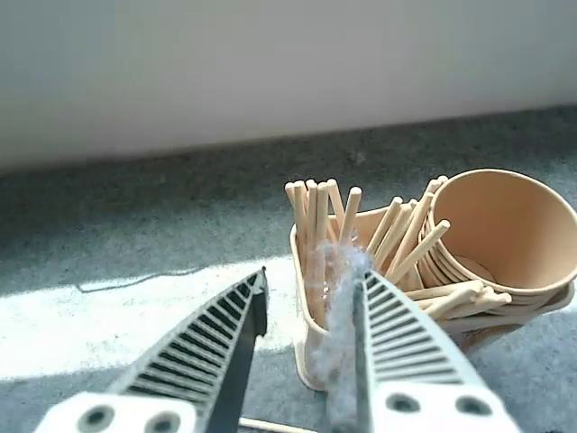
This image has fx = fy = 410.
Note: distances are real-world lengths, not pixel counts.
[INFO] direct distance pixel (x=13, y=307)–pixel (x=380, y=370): 40 cm
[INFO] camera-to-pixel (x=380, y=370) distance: 9 cm
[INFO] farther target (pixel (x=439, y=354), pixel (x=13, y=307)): pixel (x=13, y=307)
